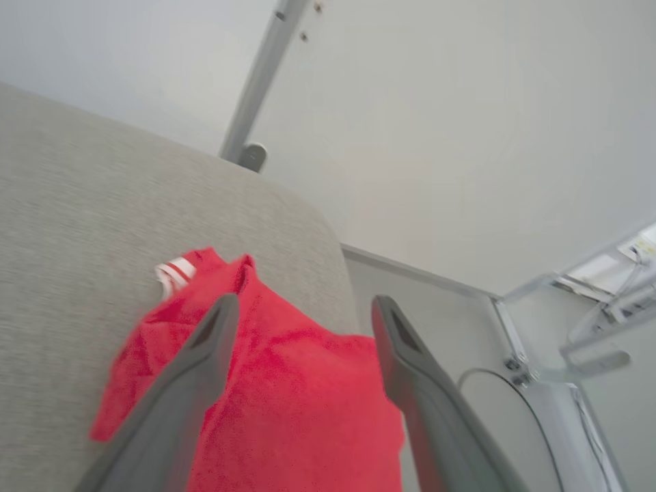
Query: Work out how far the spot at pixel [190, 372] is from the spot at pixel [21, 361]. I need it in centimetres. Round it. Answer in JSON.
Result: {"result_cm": 15}
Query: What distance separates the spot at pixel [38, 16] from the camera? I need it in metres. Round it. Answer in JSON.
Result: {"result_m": 0.35}
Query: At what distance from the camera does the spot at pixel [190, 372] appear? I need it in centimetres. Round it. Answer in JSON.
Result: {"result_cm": 7}
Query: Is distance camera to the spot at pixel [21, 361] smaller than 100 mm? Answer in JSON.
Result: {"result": false}
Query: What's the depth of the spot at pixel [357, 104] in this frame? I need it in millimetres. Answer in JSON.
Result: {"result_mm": 537}
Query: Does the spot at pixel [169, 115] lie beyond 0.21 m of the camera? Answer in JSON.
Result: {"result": true}
